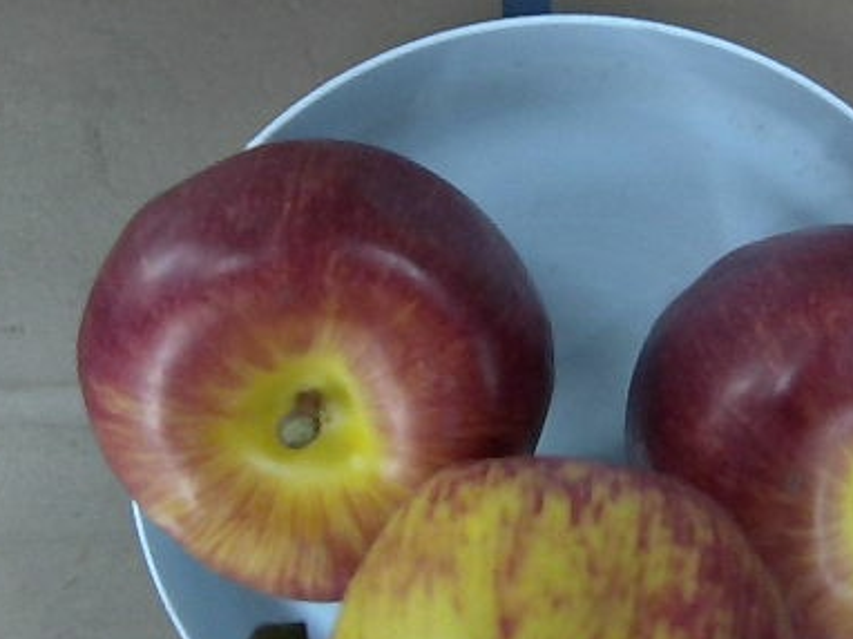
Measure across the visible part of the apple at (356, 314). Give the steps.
True size ≈ 7.1 cm
Edges: (127, 488), (485, 216)
Size in pixels = sqrt((485 - 127)^2 + (488 - 216)^2) = 450 px
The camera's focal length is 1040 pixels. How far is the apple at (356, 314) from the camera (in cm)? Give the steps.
Depth = focal length * true size / size in pixels = 1040 * 7.1 / 450 = 16.4 cm
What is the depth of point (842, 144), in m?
0.20
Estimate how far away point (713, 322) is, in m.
0.17
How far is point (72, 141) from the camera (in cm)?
22.0
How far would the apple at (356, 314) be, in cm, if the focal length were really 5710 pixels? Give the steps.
Depth = focal length * true size / size in pixels = 5710 * 7.1 / 450 = 90.1 cm
